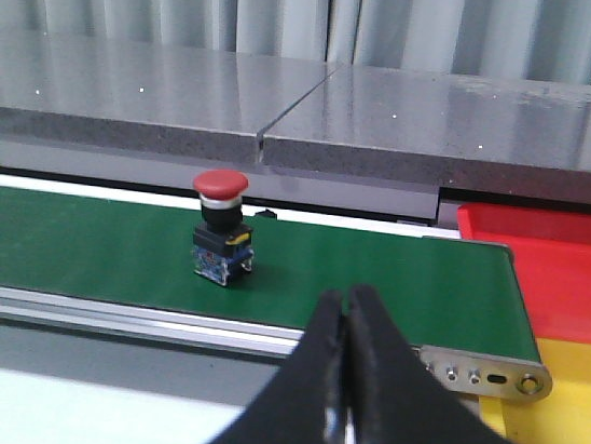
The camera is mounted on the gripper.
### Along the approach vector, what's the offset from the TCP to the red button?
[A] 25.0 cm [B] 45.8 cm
A

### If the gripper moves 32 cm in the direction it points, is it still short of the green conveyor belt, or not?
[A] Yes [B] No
B

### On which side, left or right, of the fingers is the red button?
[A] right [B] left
B

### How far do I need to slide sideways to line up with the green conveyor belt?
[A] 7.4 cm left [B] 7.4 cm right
B

